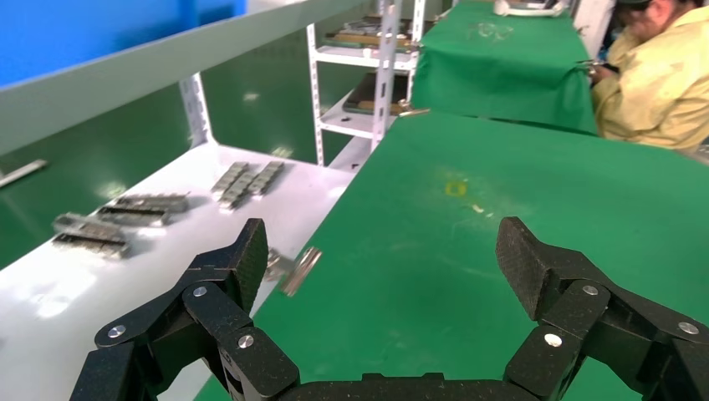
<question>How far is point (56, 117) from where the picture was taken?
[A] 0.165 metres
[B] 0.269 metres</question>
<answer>A</answer>
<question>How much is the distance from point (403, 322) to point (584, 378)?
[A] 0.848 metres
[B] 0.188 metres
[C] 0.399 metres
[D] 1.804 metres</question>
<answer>B</answer>
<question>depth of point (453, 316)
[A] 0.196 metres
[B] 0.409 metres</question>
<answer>B</answer>
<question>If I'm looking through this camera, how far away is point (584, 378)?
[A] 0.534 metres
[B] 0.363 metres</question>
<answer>B</answer>
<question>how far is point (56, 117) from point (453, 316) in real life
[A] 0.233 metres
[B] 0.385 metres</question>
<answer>B</answer>
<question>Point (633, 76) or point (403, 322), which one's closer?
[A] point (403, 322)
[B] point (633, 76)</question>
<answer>A</answer>
